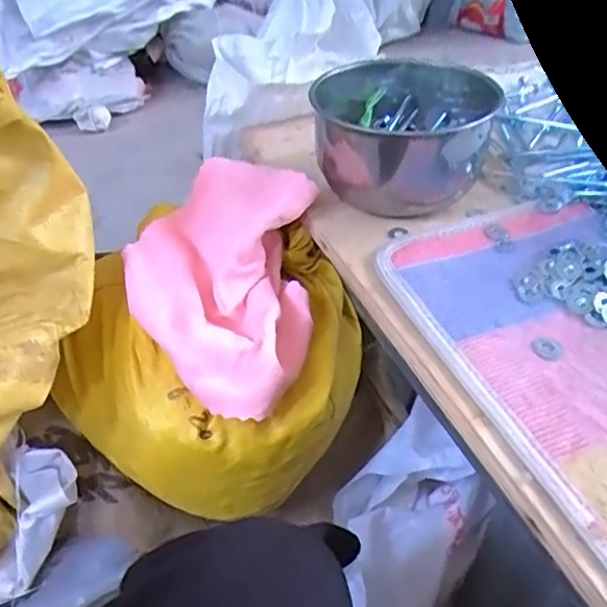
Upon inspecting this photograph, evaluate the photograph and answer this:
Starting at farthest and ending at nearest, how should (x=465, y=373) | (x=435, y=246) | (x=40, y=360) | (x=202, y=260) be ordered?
1. (x=202, y=260)
2. (x=435, y=246)
3. (x=40, y=360)
4. (x=465, y=373)

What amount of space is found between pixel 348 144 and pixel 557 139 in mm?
280

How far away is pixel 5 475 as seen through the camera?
51.7 centimetres

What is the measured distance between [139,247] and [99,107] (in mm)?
2246

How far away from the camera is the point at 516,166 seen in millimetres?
619

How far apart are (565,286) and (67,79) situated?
2.31 meters

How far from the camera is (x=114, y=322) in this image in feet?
1.82

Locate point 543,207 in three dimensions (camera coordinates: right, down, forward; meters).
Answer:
(0.224, -0.090, 0.552)

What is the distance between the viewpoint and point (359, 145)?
52.8 centimetres

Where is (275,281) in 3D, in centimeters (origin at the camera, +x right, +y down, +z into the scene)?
(-2.7, -2.2, 57.3)

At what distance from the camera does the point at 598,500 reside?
0.32m

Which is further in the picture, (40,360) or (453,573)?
(453,573)

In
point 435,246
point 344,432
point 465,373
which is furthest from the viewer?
point 344,432

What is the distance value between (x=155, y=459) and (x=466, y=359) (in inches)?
10.44

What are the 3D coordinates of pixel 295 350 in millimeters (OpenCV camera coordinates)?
(-7, 41, 507)

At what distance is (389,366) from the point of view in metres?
0.61

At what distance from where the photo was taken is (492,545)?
556 mm

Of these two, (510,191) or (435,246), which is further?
(510,191)

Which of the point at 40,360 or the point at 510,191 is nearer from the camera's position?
the point at 40,360

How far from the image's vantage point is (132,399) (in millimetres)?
506

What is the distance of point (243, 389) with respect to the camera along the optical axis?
1.571ft

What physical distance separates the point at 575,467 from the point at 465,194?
290 millimetres

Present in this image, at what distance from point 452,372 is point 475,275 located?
0.11 metres
